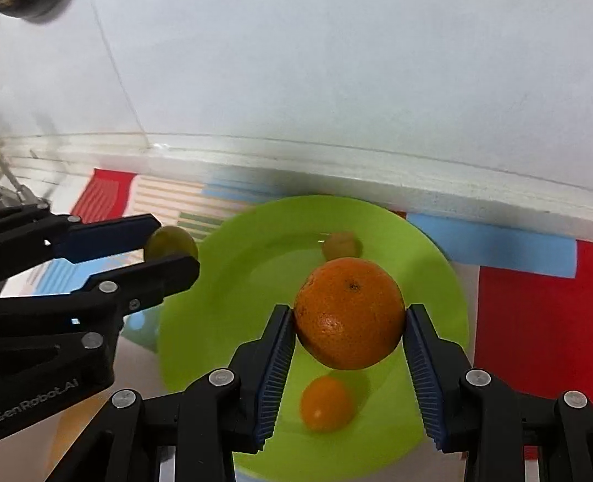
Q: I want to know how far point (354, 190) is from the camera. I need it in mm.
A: 269
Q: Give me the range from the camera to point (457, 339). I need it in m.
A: 0.193
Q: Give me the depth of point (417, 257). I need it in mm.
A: 236
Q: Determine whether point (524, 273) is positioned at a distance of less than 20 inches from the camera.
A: Yes.
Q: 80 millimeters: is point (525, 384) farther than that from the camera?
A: Yes.
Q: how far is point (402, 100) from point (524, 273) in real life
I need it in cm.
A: 16.5
